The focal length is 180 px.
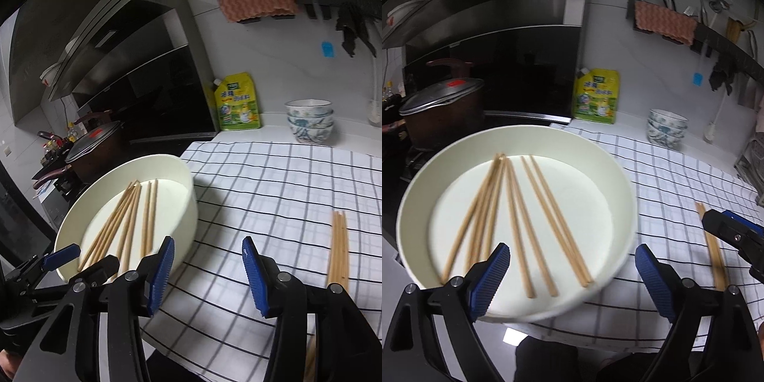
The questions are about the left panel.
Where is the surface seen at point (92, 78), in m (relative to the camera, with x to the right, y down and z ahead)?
(-0.465, -0.521, 0.626)

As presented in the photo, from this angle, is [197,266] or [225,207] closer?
[197,266]

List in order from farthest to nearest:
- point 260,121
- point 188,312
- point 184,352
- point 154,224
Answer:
point 260,121 > point 154,224 > point 188,312 > point 184,352

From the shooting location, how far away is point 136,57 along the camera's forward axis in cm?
46.1

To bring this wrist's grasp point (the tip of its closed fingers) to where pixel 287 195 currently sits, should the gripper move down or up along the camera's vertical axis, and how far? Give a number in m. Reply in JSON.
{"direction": "up", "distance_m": 0.037}

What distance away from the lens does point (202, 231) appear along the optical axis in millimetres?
277

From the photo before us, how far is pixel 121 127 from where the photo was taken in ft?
1.438

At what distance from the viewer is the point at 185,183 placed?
32.6cm

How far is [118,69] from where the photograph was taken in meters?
0.530

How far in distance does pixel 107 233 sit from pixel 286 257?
0.987 ft

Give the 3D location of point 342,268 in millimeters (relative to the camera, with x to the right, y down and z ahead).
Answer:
(181, 93, 146)

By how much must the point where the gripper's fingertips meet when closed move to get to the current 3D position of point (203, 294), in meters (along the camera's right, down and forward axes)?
(0.001, 0.085, 0.072)

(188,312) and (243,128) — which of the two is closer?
(188,312)

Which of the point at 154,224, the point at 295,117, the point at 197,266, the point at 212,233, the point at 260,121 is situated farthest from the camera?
the point at 260,121

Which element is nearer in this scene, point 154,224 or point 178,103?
point 154,224

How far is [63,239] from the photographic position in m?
0.281

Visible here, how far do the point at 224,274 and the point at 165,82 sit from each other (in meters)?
0.538

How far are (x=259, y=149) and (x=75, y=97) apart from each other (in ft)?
3.454

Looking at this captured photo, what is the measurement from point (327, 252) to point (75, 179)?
0.928 m

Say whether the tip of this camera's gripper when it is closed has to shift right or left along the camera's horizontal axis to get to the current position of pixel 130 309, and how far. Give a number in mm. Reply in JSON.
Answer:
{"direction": "left", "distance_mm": 38}

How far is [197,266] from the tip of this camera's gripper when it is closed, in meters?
0.122

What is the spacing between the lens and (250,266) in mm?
93

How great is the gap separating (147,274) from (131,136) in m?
0.785

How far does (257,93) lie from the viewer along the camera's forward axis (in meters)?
0.443

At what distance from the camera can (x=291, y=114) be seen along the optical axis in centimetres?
32.6

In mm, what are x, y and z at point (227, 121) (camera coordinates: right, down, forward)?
(107, -215, 518)

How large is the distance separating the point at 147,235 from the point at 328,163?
365 millimetres
